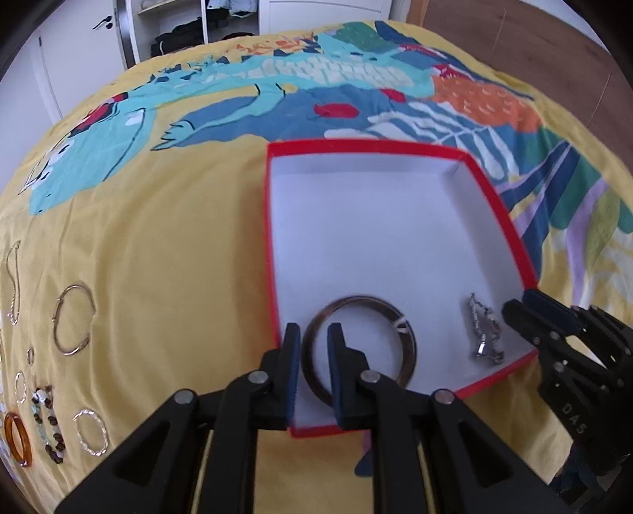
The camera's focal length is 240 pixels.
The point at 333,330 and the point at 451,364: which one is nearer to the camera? the point at 333,330
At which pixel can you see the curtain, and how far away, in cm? I don't see a curtain.
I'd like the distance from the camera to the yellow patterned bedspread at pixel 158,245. approximately 17.2 centimeters
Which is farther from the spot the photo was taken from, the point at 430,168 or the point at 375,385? the point at 430,168
